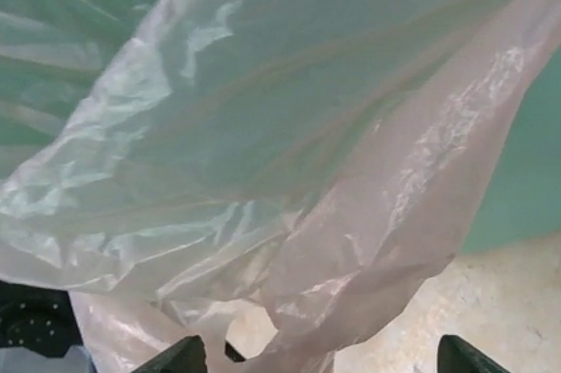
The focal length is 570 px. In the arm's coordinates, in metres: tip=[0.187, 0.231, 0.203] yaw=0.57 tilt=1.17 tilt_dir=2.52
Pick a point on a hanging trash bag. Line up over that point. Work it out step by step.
Hanging trash bag: at (304, 279)
Spot straight below the gripper: (321, 346)
Error right in the picture ≈ 0.010 m (measured parallel to the ground, though from here the point appears left of the landing spot)
Error up in the picture ≈ 0.015 m
Picture right, in the arm's axes = (cos(yaw), sin(yaw)) = (cos(0.57), sin(0.57)) = (0.842, 0.540)
Picture up, in the arm's axes = (-sin(yaw), cos(yaw)) = (-0.540, 0.842)
Move = error right * picture right + error up * picture up = 0.010 * (0.842, 0.540) + 0.015 * (-0.540, 0.842) = (0.000, 0.018) m
Target = tip + move = (0.187, 0.231) + (0.000, 0.018) = (0.187, 0.249) m
Length of the move = sqrt(0.000^2 + 0.018^2) = 0.018 m
Lined up to begin with (within 0.02 m)? 0.018 < 0.02, so yes
